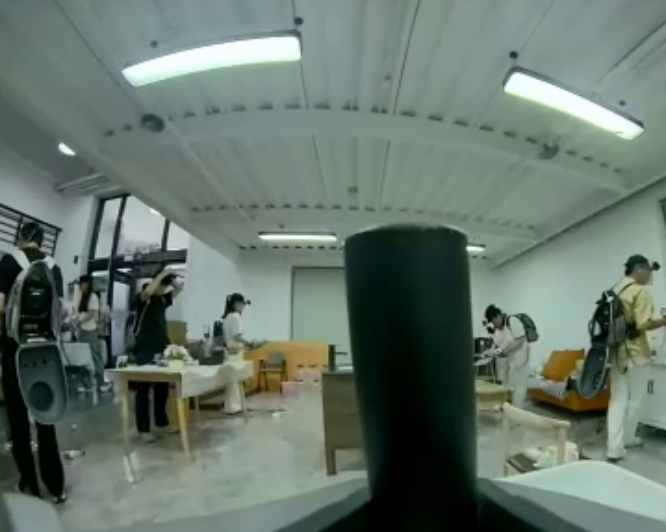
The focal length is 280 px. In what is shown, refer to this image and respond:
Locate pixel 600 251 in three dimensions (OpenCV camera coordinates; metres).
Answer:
(3.397, -0.424, 2.667)

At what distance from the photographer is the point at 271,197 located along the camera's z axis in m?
4.212

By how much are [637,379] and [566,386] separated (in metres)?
1.270

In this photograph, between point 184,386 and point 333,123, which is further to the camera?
point 333,123

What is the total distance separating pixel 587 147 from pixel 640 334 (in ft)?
6.456

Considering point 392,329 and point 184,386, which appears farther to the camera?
point 184,386

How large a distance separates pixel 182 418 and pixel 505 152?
3.548m

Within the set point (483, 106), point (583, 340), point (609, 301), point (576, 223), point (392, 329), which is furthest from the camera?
point (576, 223)

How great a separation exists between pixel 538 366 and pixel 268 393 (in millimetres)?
4950

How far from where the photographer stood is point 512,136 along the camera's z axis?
2.325 m

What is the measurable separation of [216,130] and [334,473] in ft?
9.617

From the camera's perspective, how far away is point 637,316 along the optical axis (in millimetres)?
1261

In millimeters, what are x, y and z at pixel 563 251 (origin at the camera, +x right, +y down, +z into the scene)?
(3437, -428, 3436)

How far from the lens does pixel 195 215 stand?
14.835 ft

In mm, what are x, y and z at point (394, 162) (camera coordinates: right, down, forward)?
(629, -1185, 3171)

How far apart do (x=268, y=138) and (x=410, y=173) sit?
1602 mm

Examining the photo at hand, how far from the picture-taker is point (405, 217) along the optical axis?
14.048 feet

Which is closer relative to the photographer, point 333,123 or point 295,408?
point 333,123

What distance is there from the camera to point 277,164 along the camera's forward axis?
3424mm

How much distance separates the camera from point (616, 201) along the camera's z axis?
2.443m

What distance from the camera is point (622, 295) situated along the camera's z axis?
1.421m

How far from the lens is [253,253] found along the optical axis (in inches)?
234.96

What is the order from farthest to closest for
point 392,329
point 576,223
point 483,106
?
point 576,223 > point 483,106 > point 392,329
